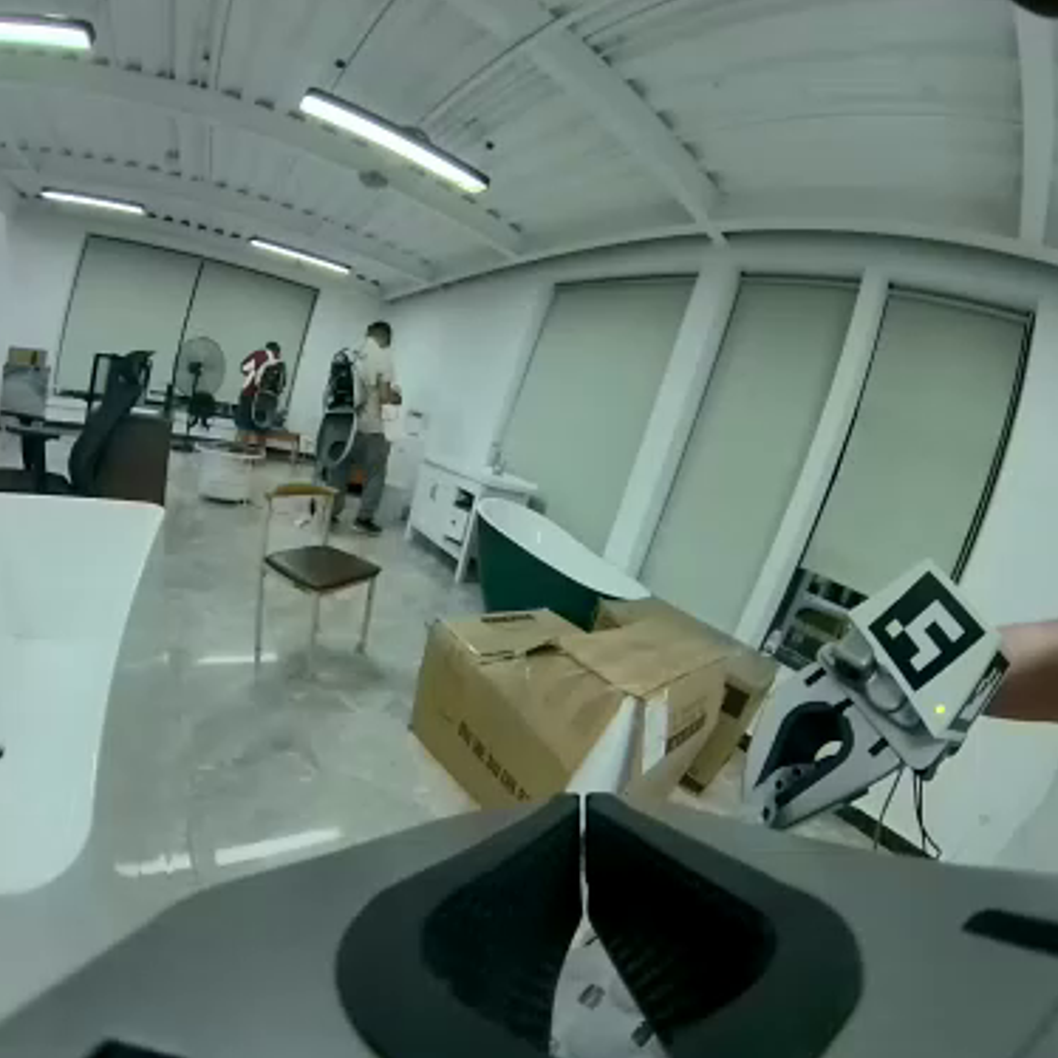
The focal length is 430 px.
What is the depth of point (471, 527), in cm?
296.9
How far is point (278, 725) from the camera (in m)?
1.231
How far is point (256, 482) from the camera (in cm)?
365.0
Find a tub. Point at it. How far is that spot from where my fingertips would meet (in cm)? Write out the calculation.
Where the fingertips would meet: at (610, 791), depth ≈ 11.0 cm
Tub: at (536, 567), depth ≈ 222.7 cm
Ahead = object depth - fingertip depth = 222.7 - 11.0 = 211.7 cm
Right of the fingertips ≈ -24.6 cm
Down from the fingertips ≈ -20.2 cm
Total distance = √(ahead² + right² + down²) = √(211.7² + (-24.6)² + (-20.2)²) = 214.1 cm
